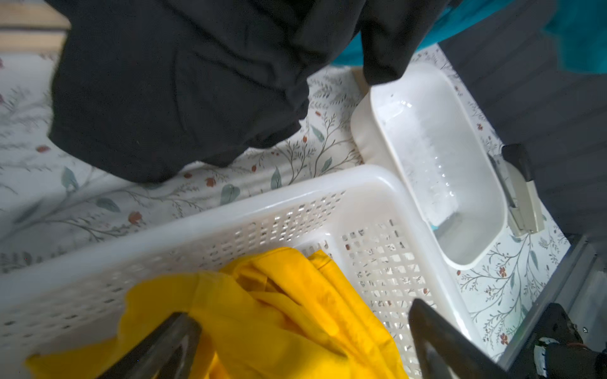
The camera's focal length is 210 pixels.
- Is the white basket @ 351,213 to the gripper's left or to its right?
= right
- How far ahead, along the approach direction, is the white basket @ 351,213 from the gripper fingers in m? Number only.
= 0.13
